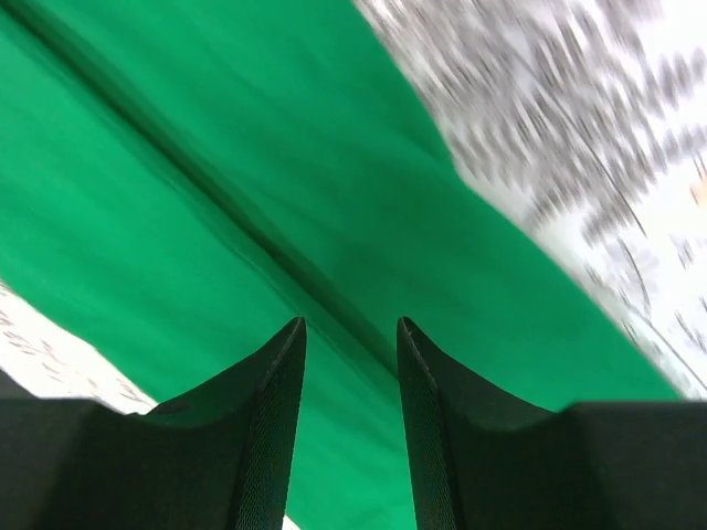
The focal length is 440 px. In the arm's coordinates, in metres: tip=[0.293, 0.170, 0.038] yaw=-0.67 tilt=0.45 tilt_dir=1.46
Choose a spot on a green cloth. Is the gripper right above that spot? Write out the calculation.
Green cloth: at (224, 168)
Spot straight below the gripper: (366, 290)
Offset right in the image ≈ -0.052 m
Offset up in the image ≈ 0.045 m
Image right, in the arm's axes = (cos(yaw), sin(yaw)) = (cos(-0.67), sin(-0.67)) = (0.784, -0.621)
Image up, in the arm's axes = (-sin(yaw), cos(yaw)) = (0.621, 0.784)
Move = offset right × image right + offset up × image up = -0.052 × (0.784, -0.621) + 0.045 × (0.621, 0.784) = (-0.013, 0.068) m
Goal = tip + move = (0.293, 0.170) + (-0.013, 0.068) = (0.280, 0.238) m
Length of the move = √((-0.013)² + 0.068²) = 0.069 m
Lined up (within 0.02 m)? 0.069 ≥ 0.02, so no
